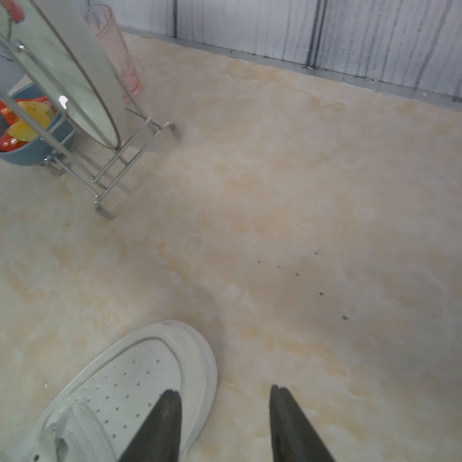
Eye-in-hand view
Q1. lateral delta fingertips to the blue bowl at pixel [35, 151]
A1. Left: 23 cm.

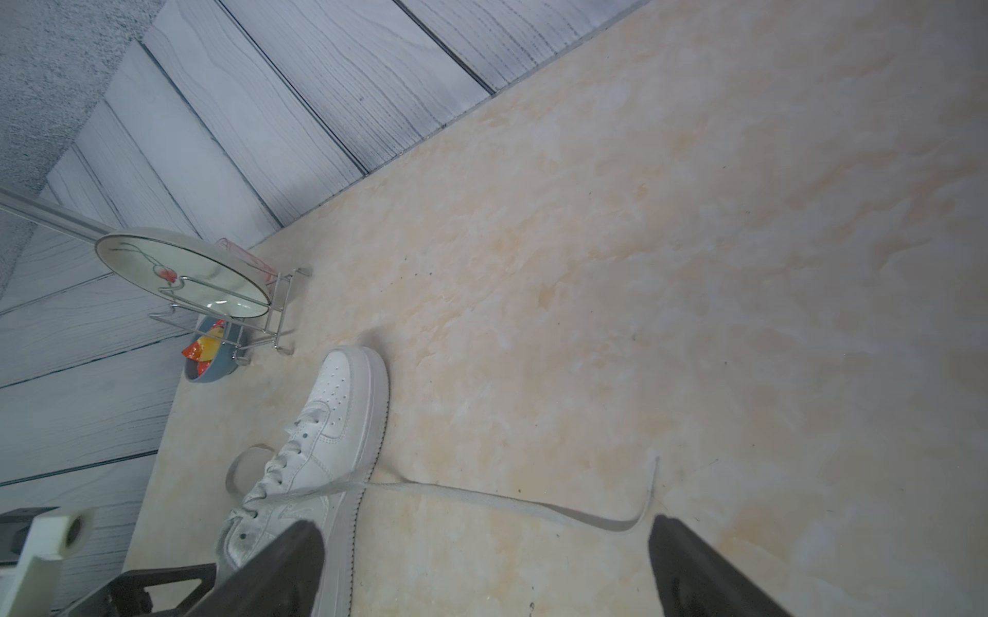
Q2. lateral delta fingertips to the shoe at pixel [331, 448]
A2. Left: 14 cm.

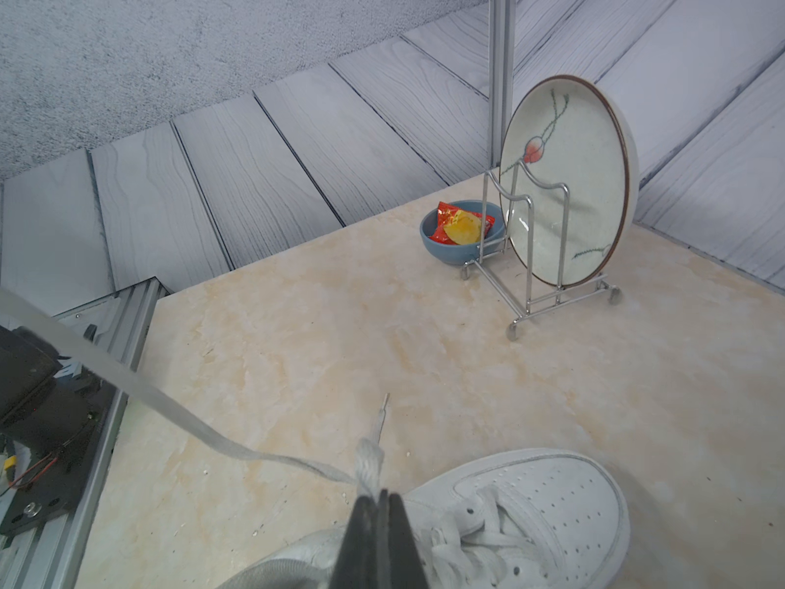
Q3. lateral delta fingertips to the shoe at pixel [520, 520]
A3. Right: 8 cm.

